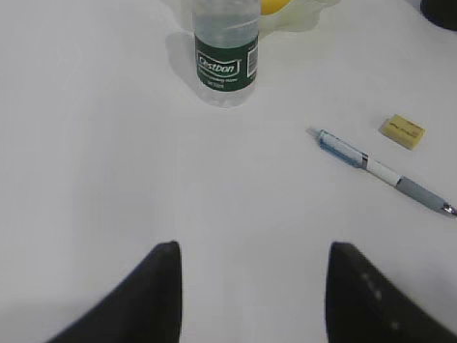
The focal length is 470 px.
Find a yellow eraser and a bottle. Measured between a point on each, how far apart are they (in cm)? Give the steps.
Yellow eraser: pixel (404, 132), depth ≈ 44.3 cm
Bottle: pixel (226, 2), depth ≈ 38.5 cm
Offset across the image ≈ 19.3 cm
Depth offset = 44.3 − 38.5 = 5.8 cm
Distance = √(offset across the image² + depth offset²) = √(19.3² + 5.8²) = 20.2 cm
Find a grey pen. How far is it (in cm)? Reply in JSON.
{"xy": [329, 142], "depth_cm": 44.1}
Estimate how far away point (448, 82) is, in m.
0.501
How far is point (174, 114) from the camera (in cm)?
46.5
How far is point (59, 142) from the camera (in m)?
0.441
